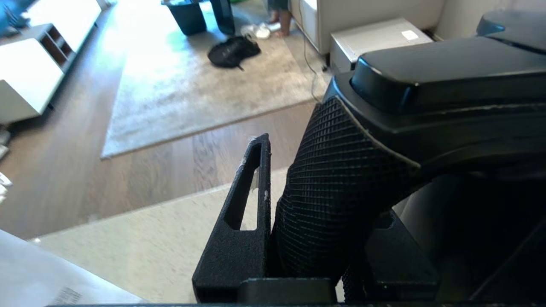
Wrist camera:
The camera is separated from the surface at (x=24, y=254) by 0.35 m.
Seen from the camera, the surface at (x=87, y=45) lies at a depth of 2.86 m.
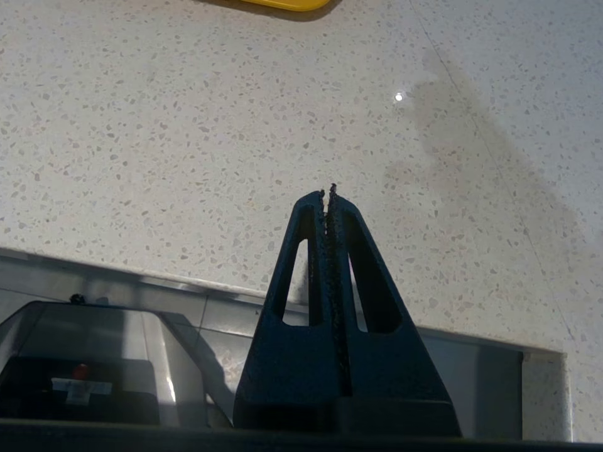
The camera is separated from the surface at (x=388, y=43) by 0.29 m.
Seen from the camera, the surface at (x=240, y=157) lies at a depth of 0.25 m.
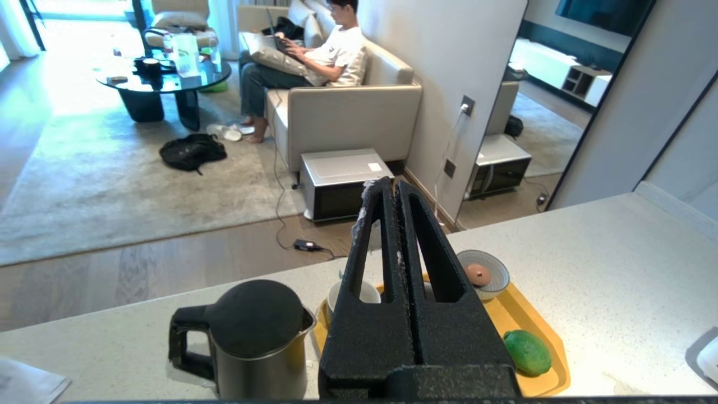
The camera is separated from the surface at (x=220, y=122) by 2.94 m.
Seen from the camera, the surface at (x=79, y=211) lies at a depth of 2.01 m.
